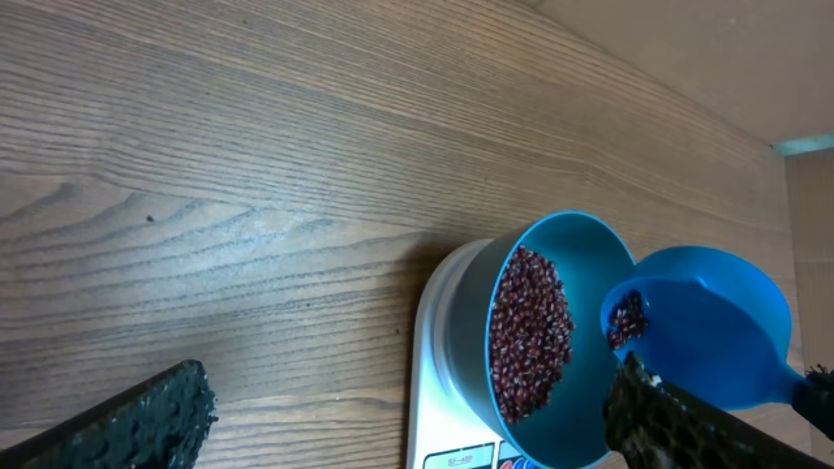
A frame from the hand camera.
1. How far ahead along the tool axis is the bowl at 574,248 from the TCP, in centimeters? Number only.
22.2
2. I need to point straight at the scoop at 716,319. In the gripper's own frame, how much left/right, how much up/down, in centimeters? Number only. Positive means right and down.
(15.1, 5.9)
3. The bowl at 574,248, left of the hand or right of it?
right
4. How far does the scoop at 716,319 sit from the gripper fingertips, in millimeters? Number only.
191
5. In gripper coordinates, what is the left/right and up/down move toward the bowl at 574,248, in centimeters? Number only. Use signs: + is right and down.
(12.2, 8.2)
